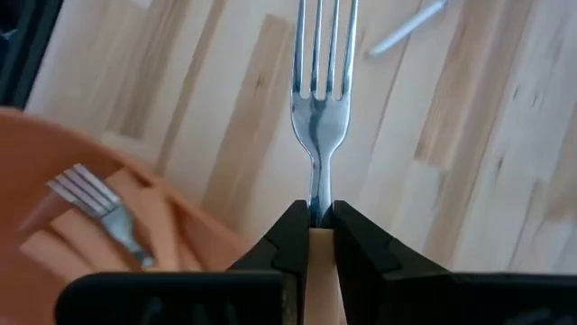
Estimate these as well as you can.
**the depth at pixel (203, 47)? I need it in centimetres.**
approximately 24.0 centimetres

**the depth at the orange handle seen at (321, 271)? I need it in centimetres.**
approximately 9.4 centimetres

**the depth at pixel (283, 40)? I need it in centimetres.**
approximately 25.4 centimetres

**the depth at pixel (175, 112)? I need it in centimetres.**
approximately 23.8 centimetres

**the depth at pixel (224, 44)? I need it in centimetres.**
approximately 24.3 centimetres

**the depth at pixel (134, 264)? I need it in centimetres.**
approximately 23.0 centimetres

